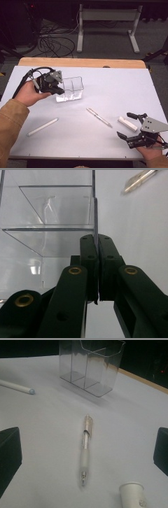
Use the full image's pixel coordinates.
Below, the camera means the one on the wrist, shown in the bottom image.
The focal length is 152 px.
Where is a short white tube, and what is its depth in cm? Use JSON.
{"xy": [132, 495], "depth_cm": 15.5}
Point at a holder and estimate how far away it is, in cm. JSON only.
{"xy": [91, 366], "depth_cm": 31.4}
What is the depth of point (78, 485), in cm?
18.2
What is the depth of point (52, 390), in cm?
37.9
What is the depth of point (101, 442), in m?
0.25
